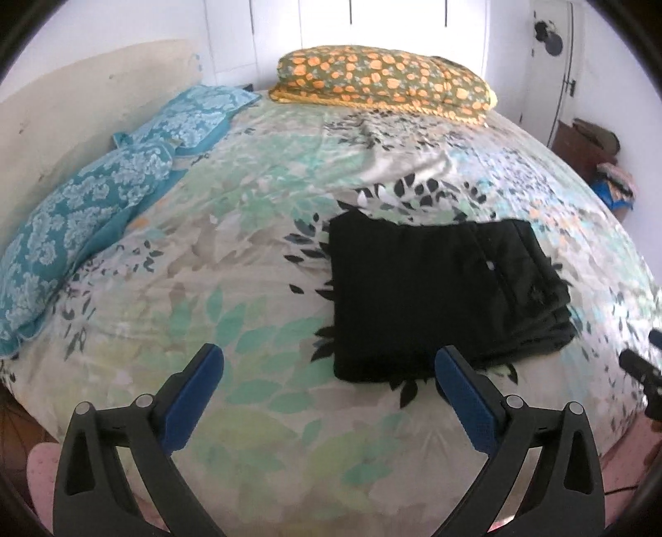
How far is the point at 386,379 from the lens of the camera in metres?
0.231

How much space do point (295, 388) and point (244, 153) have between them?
24.58 inches

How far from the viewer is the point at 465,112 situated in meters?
0.788

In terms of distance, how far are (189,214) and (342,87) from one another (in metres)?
0.787

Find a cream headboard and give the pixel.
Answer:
(83, 95)

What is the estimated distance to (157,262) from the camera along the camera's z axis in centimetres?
37.5

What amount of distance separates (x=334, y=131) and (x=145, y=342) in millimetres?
760

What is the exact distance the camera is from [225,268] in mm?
358

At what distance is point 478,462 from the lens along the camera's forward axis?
0.162 metres

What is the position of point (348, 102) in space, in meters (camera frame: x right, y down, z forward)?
(0.091, -0.722, 0.898)

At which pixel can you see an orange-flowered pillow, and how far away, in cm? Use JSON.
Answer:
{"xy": [385, 83], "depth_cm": 77.0}

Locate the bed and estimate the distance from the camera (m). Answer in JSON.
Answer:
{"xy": [257, 256], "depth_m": 0.373}

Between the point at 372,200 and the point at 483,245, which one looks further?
the point at 372,200

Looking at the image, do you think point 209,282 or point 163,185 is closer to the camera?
point 209,282

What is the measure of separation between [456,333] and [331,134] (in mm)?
684

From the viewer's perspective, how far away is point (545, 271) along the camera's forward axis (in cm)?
24.2

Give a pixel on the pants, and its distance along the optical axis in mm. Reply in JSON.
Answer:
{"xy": [439, 298], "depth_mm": 253}

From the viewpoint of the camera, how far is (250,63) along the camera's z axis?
1.540 meters

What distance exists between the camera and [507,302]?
0.762 ft

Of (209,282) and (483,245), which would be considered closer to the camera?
(483,245)

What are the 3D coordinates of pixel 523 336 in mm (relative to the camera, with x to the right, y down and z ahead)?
(213, 69, 212)
